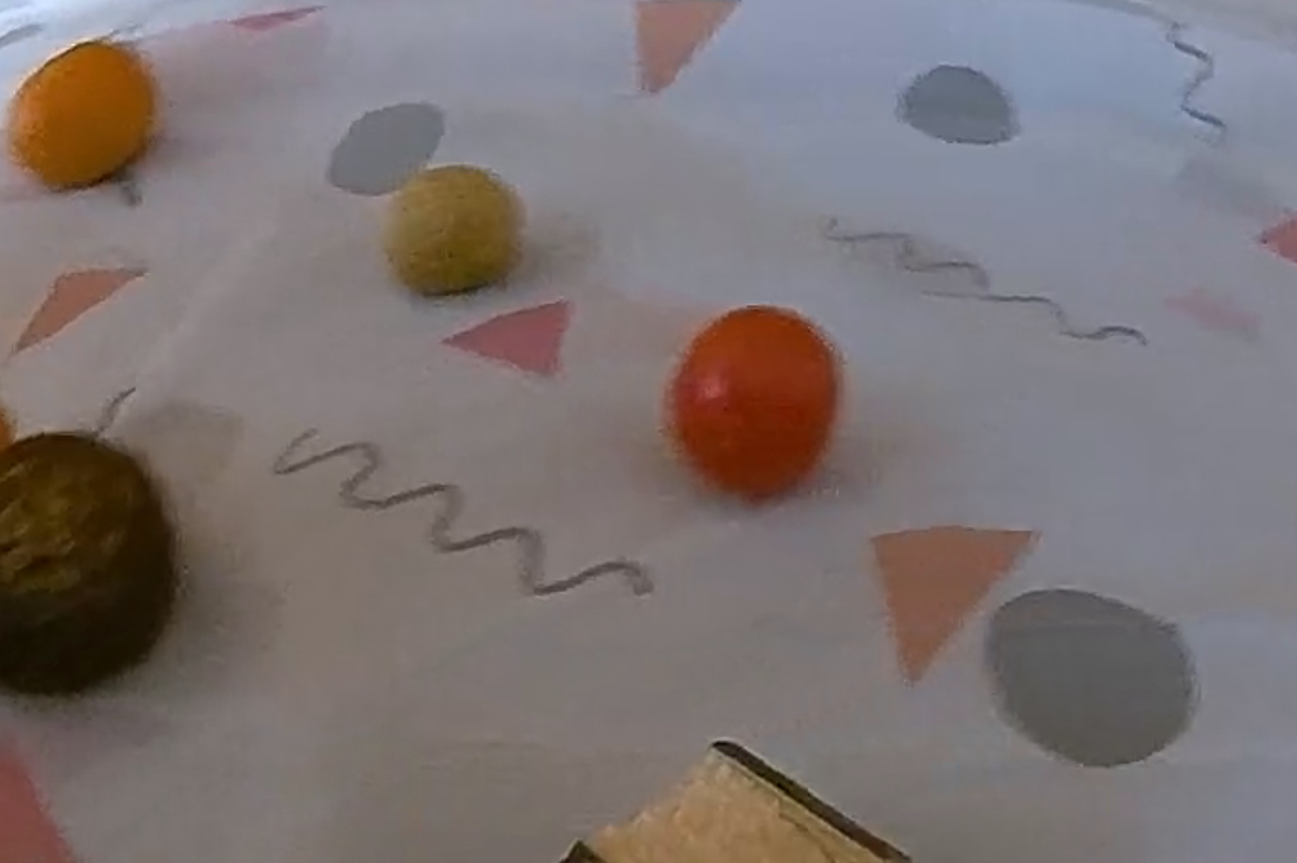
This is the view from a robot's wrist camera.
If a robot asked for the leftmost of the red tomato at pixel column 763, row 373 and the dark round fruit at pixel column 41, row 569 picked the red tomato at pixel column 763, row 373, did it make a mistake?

yes

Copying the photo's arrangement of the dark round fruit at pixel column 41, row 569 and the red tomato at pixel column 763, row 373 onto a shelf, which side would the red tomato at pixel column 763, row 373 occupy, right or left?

right

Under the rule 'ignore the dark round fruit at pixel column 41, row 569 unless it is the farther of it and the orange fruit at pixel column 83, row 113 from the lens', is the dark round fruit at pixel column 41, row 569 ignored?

yes

